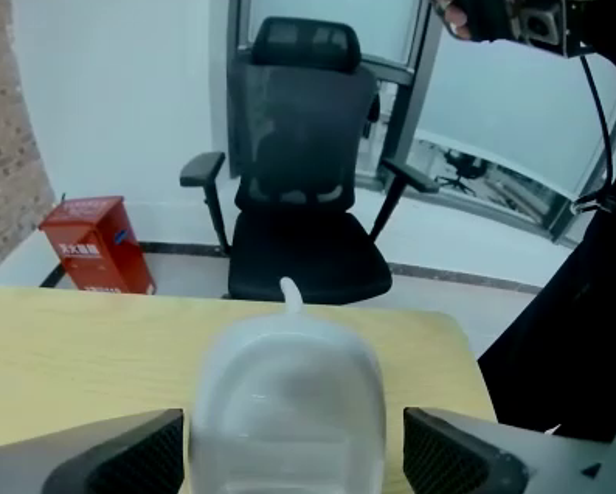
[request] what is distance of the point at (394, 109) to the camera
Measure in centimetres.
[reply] Approx. 114.6 centimetres
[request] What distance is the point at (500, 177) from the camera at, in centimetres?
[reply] Approx. 132.9 centimetres
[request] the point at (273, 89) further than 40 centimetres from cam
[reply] Yes
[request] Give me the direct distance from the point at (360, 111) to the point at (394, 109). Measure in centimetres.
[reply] Approx. 53.3 centimetres
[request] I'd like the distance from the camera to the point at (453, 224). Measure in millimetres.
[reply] Approx. 1357 millimetres
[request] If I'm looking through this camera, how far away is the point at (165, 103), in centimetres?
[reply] Approx. 87.8 centimetres
